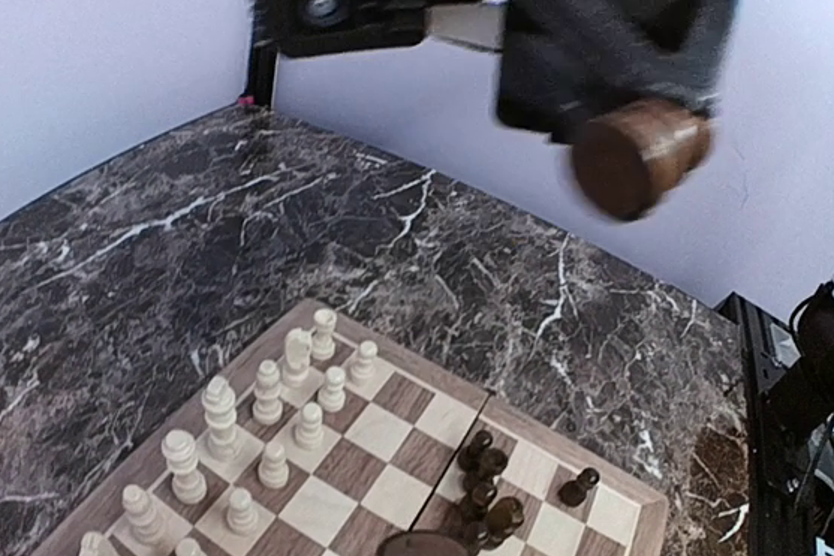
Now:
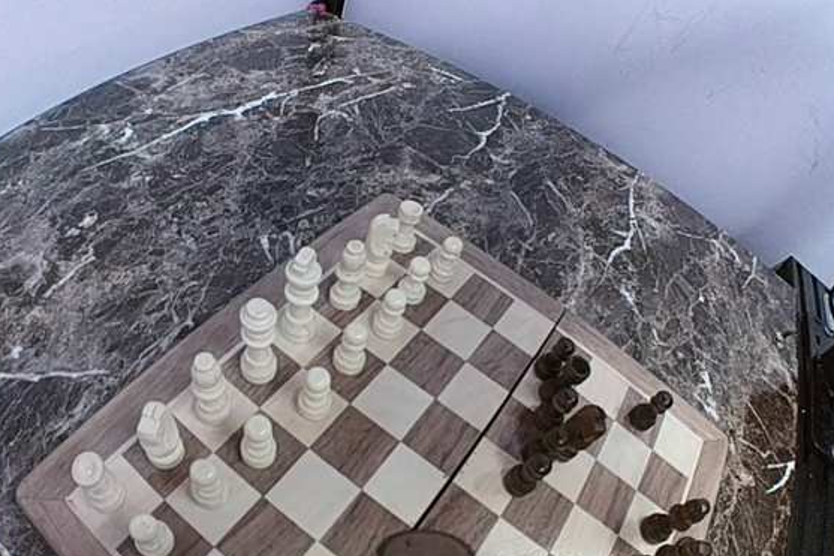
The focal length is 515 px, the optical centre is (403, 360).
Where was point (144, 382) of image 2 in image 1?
[89, 506]
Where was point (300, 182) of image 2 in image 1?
[227, 291]
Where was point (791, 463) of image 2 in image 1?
[744, 507]
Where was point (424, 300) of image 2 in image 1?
[344, 406]
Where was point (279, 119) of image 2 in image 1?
[206, 226]
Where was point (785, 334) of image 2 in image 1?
[730, 375]
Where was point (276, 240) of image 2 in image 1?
[205, 354]
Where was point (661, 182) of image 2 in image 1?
[592, 240]
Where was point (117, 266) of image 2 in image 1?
[59, 390]
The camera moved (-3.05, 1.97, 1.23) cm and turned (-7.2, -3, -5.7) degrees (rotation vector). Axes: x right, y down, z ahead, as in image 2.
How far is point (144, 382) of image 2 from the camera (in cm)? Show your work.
In image 1: (89, 506)
Lens distortion: too large to triangulate
Estimated depth ≈ 22.3 cm
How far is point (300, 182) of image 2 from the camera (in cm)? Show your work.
In image 1: (227, 291)
Lens distortion: too large to triangulate
Estimated depth ≈ 36.0 cm
